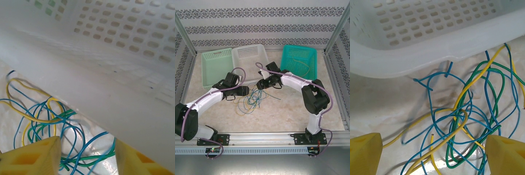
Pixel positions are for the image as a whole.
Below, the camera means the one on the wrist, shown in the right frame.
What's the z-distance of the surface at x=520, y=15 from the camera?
About 9.6 cm from the camera.
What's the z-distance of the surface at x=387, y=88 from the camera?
About 16.7 cm from the camera.
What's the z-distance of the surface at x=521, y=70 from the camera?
About 23.4 cm from the camera.
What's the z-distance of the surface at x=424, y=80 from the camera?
About 18.2 cm from the camera.
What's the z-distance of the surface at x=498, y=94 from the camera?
About 21.6 cm from the camera.
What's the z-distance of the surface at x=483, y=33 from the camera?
About 8.5 cm from the camera.
